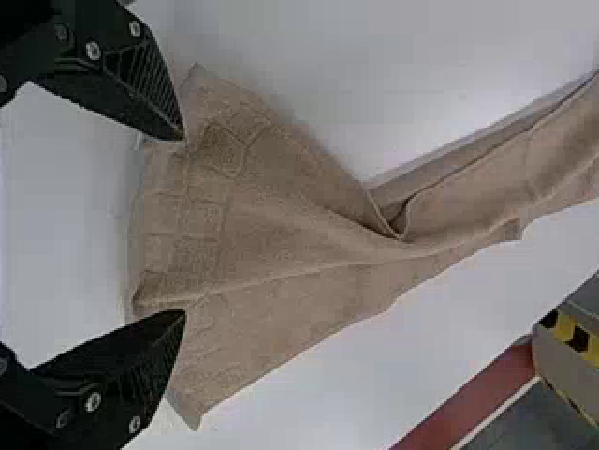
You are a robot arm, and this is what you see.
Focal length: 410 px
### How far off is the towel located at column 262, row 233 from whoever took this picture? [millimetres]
317

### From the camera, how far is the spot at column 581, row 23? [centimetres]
37.0

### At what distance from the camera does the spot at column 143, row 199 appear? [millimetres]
278

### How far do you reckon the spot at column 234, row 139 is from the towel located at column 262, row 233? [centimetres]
7.5

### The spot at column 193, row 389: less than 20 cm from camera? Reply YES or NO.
NO

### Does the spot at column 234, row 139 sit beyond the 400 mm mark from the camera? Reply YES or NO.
NO

